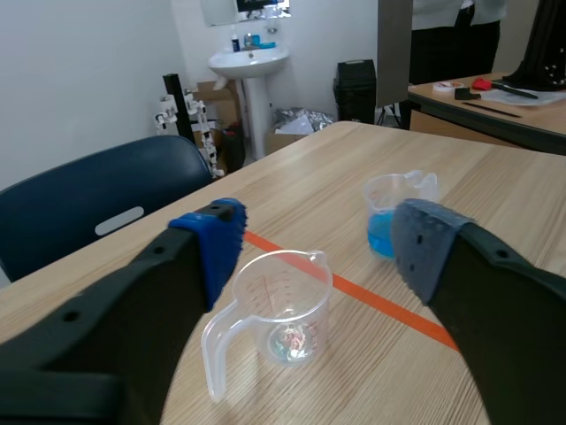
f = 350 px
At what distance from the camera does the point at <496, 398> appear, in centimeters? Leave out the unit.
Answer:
9
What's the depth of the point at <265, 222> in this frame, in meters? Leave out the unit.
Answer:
0.57
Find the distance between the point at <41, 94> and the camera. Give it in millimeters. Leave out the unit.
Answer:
1705
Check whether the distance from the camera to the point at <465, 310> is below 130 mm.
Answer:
yes
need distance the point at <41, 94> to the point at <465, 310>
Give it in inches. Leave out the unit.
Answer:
84
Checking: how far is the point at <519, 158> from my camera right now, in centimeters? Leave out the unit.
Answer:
68
